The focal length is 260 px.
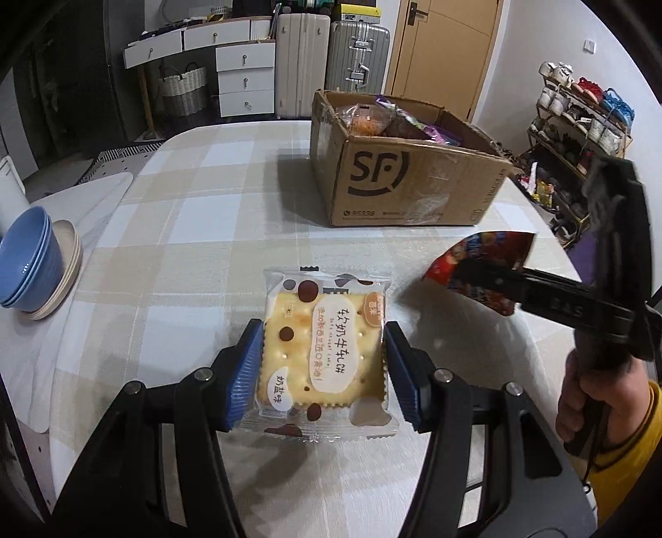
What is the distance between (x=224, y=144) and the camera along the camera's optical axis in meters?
0.38

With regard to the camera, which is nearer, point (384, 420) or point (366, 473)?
point (384, 420)

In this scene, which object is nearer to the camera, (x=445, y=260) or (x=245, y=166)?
(x=445, y=260)

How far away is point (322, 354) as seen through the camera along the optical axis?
114 millimetres

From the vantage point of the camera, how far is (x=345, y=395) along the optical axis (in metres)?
0.10

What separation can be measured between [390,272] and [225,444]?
20.2cm

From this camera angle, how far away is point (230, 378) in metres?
0.08

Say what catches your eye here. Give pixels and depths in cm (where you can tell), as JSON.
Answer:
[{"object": "clear-wrapped cracker packet", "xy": [325, 352]}, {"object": "checked tablecloth", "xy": [186, 232], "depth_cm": 24.9}, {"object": "shoe rack", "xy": [579, 124]}, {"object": "open SF cardboard box", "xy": [397, 186], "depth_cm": 22.9}]

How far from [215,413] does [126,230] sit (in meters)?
0.29

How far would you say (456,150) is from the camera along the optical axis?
201 millimetres

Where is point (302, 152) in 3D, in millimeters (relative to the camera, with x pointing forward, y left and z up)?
(366, 31, 163)

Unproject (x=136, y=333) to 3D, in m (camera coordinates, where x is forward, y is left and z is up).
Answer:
(0.171, 0.161, -0.064)

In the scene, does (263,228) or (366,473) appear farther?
(263,228)

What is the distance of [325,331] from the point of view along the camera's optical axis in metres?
0.12

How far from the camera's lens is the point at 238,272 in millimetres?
223

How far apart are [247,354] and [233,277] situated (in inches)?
5.36

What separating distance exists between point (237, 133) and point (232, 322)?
0.36m

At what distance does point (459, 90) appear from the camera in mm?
1734
